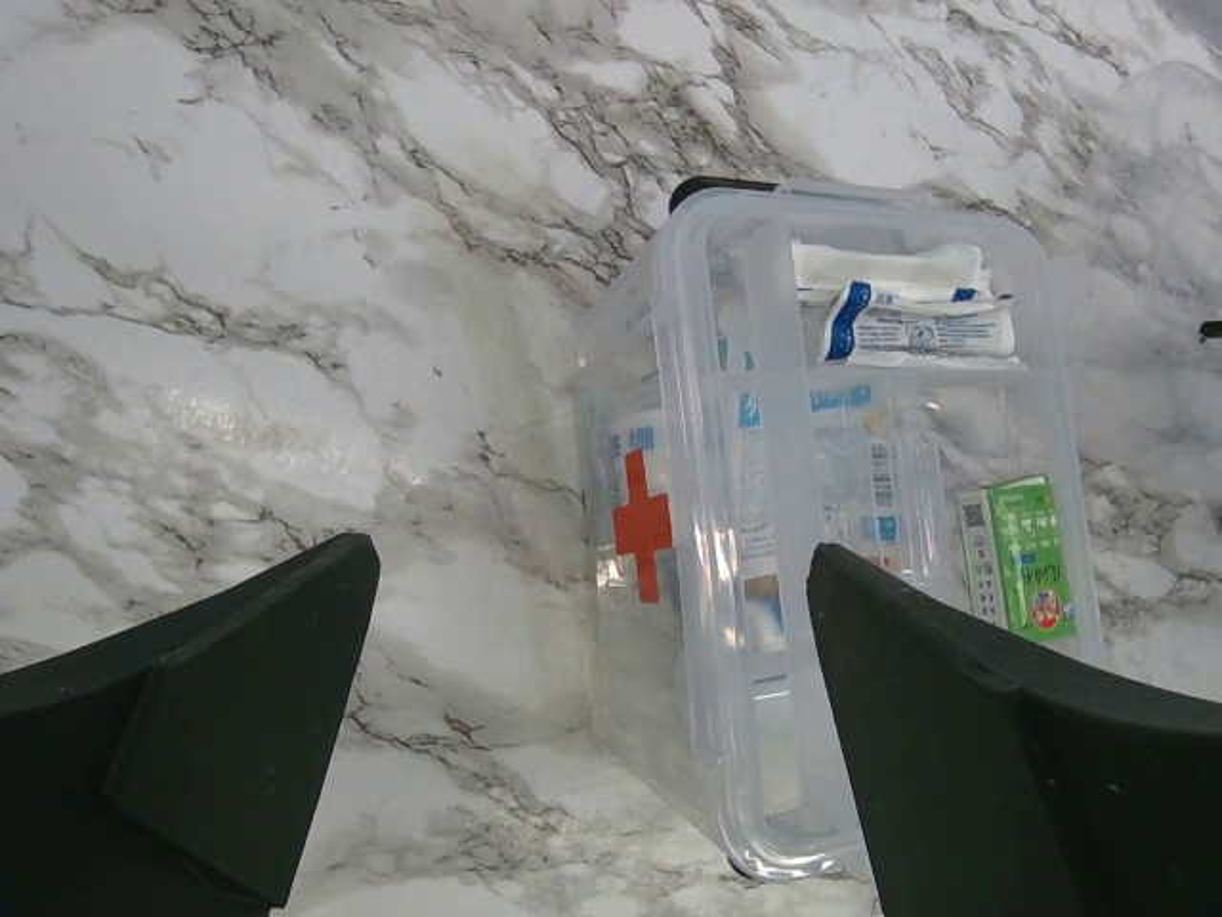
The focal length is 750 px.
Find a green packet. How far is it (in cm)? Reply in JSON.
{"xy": [1007, 520], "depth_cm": 26.5}
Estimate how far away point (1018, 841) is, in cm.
7.2
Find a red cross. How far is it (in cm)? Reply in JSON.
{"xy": [642, 520], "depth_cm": 27.9}
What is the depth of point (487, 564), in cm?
32.1
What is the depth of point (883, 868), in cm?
10.7
